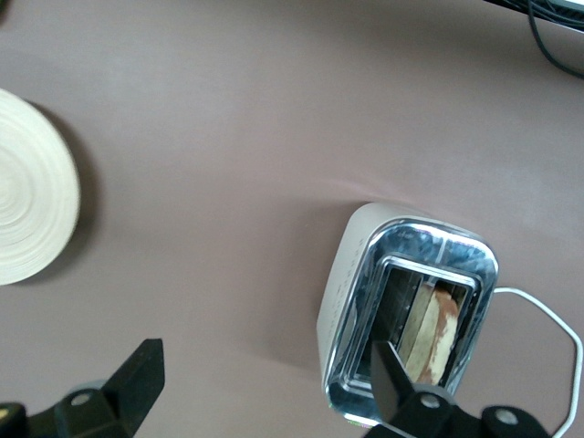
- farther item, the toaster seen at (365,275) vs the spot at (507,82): spot at (507,82)
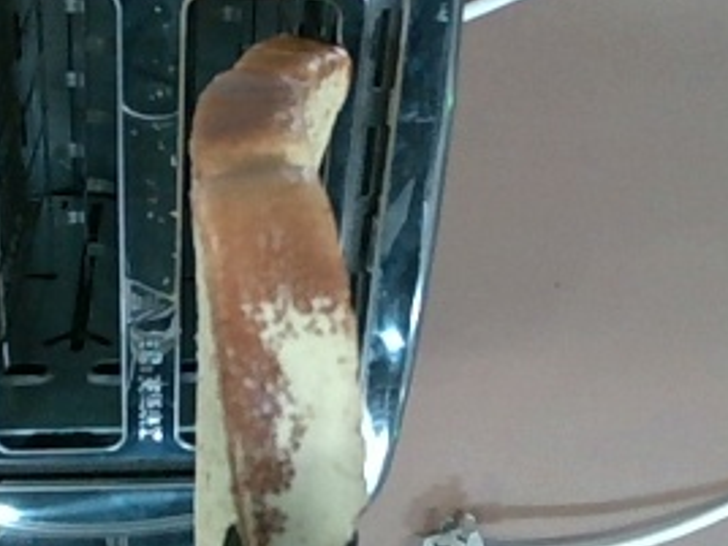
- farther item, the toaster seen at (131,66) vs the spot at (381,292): spot at (381,292)
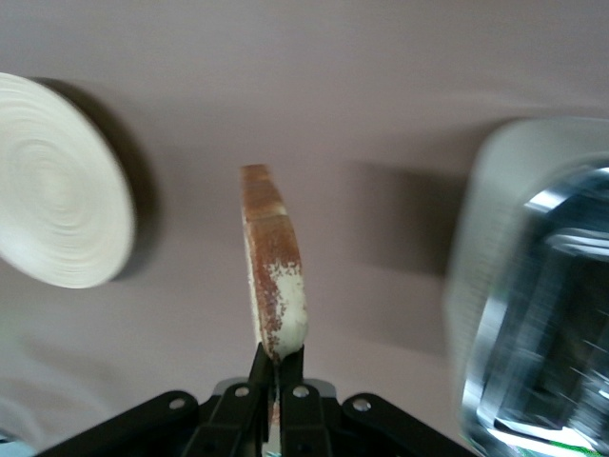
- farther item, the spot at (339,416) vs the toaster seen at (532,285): toaster seen at (532,285)
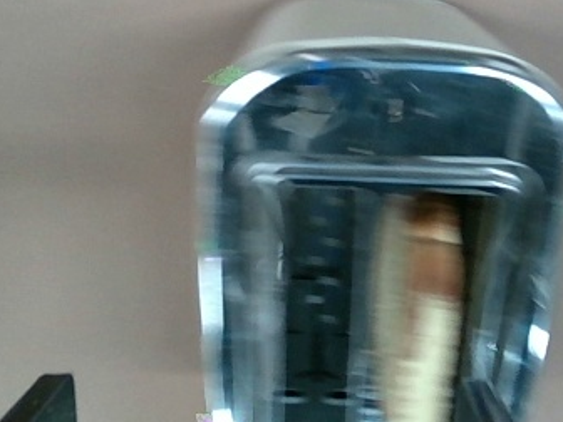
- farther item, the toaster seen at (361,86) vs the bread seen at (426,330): bread
